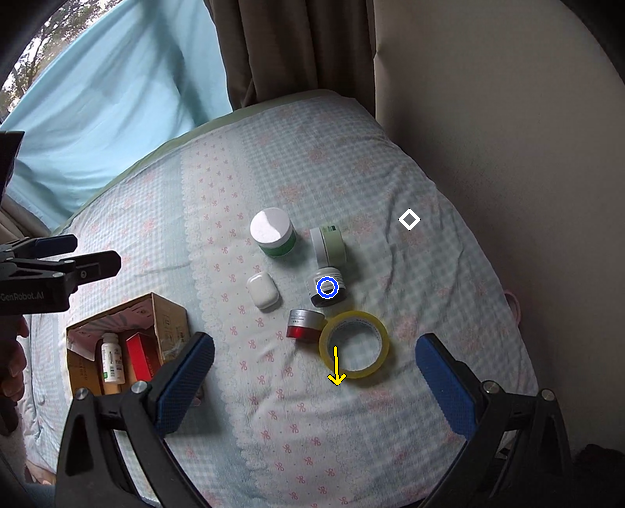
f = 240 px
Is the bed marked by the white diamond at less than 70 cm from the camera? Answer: yes
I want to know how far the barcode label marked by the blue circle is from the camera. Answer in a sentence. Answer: The barcode label marked by the blue circle sits 33.5 cm from the camera.
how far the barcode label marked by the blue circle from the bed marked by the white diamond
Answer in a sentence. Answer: Between the barcode label marked by the blue circle and the bed marked by the white diamond, the distance is 20.6 cm.
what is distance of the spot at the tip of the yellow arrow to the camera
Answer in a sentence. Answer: The range from the camera to the spot at the tip of the yellow arrow is 32.2 cm.
